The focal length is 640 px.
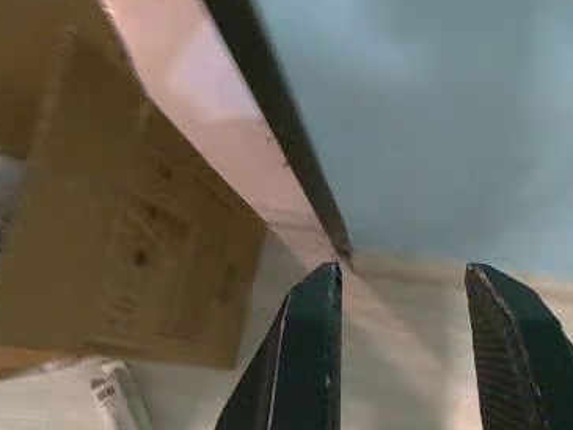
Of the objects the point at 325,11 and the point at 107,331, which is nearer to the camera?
the point at 325,11

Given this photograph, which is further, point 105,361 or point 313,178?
point 105,361

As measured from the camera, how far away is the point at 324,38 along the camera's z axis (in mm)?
293

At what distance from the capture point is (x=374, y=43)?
287 millimetres

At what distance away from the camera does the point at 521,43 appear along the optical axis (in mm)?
262

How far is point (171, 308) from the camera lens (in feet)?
1.793

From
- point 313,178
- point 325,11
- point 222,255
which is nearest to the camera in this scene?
point 325,11

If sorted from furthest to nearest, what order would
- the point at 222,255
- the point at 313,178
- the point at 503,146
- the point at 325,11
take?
the point at 222,255 → the point at 313,178 → the point at 503,146 → the point at 325,11

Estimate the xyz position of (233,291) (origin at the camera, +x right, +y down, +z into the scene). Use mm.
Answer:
(-56, 81, 686)

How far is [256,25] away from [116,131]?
0.156 metres

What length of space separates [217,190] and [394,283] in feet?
0.803

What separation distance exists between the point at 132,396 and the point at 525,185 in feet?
1.649

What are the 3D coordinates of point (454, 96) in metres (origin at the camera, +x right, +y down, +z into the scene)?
(0.086, -0.061, 0.316)

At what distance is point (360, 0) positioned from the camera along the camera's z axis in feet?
0.847

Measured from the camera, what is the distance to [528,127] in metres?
0.331

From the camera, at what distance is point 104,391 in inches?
28.36

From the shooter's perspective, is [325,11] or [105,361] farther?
[105,361]

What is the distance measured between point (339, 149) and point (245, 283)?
13.59 inches

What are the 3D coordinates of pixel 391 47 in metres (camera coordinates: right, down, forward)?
(0.049, -0.077, 0.288)

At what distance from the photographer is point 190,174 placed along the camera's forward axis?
20.77 inches

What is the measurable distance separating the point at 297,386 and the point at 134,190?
0.388m

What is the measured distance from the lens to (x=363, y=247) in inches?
26.87

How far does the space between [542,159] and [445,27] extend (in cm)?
13.9
